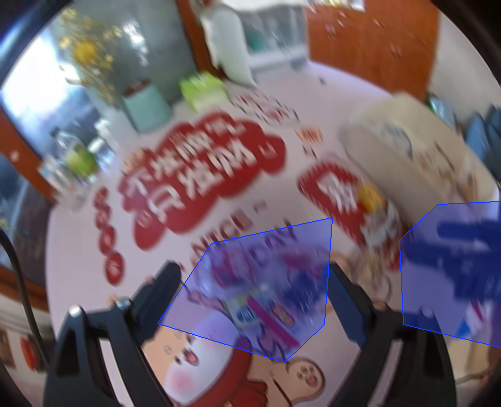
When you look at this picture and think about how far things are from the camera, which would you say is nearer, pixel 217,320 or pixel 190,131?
Going with pixel 217,320.
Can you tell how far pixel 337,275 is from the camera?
Depth: 9.2 cm.
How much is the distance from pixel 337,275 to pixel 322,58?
That's roughly 231.6 cm.
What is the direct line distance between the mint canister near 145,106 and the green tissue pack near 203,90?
15.6 cm
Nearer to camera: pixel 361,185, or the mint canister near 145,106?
Pixel 361,185, by the look of it.
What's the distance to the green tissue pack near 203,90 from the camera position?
About 40.5 cm.
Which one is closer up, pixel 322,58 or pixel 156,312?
Pixel 156,312 is nearer the lens.
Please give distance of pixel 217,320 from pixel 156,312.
Around 16.1 cm.
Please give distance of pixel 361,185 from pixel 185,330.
roughly 32.5 cm
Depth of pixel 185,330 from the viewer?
Approximately 20.7 cm.
